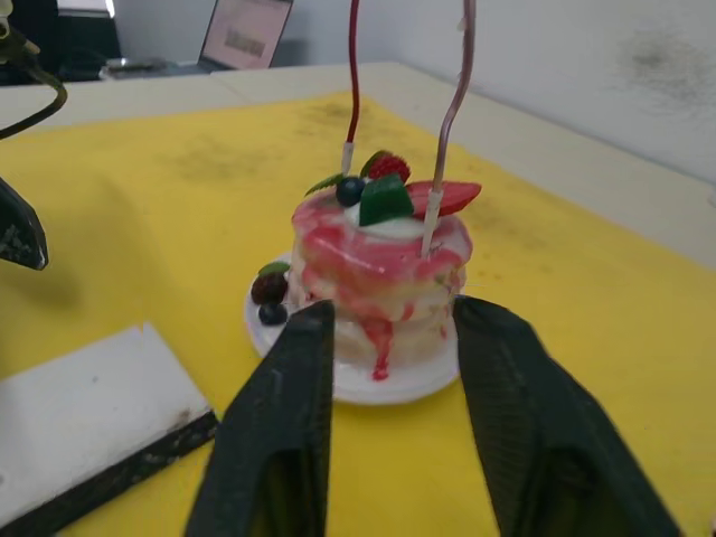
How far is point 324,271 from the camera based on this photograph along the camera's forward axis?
18.4 centimetres

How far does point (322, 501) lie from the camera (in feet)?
0.214

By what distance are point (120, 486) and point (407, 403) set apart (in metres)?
0.119

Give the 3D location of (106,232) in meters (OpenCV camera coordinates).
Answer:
(-0.162, -0.021, 0.278)

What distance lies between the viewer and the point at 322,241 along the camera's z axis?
0.601 ft

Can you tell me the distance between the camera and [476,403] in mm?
86

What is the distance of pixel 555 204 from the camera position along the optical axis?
39.2cm

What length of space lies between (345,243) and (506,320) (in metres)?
0.103

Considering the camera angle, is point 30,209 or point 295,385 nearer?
point 295,385

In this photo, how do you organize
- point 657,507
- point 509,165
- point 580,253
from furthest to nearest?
point 509,165
point 580,253
point 657,507

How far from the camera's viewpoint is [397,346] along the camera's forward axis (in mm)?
191

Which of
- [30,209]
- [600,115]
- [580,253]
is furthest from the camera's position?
[600,115]

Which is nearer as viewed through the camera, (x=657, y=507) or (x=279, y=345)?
(x=657, y=507)

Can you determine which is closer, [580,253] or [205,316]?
[205,316]

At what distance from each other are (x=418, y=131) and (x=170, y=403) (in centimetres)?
41.2

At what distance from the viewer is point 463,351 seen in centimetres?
9.3

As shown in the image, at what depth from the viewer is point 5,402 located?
0.170 meters

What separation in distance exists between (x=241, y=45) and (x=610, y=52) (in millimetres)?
953

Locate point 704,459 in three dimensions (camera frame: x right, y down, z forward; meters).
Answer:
(0.157, 0.088, 0.194)

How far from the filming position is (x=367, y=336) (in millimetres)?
187

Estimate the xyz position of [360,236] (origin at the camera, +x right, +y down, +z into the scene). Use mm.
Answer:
(1, -11, 178)

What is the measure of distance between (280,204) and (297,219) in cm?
14.0

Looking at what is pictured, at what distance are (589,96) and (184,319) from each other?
0.624m
